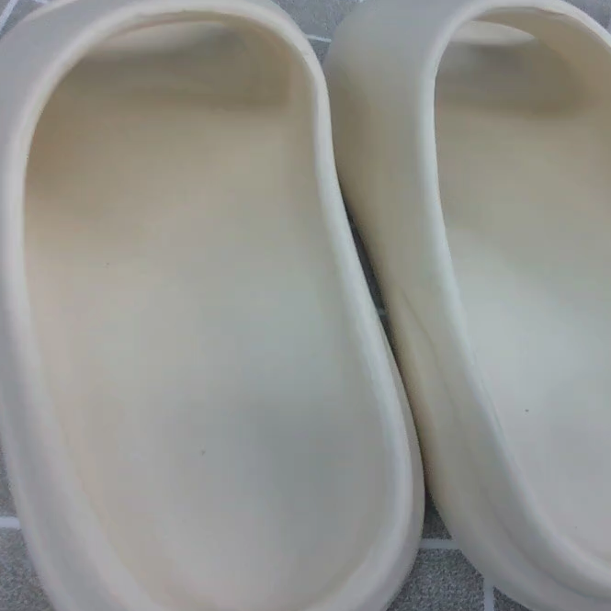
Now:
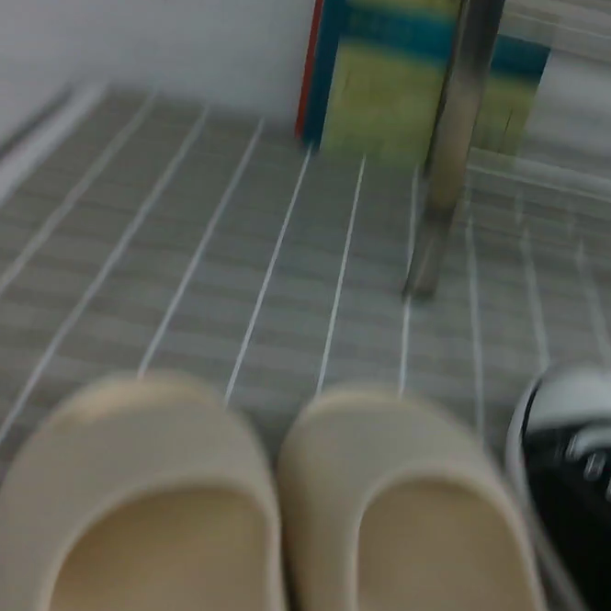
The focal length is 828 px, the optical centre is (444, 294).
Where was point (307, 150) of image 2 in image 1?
out of view
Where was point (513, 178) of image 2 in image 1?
out of view
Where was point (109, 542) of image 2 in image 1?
[111, 140]
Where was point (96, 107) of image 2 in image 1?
out of view
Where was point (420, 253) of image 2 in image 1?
out of view
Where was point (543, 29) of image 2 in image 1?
out of view
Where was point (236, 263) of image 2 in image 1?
out of view
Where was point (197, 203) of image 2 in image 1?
out of view
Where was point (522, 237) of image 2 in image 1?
out of view
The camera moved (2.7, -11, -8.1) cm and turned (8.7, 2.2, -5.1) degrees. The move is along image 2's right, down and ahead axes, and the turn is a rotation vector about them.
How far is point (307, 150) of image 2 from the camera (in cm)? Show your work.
Same point in image 1: out of view, so can't triangulate
Estimated depth ≈ 64.6 cm
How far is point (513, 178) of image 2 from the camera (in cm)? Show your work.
Same point in image 1: out of view, so can't triangulate
Estimated depth ≈ 69.3 cm
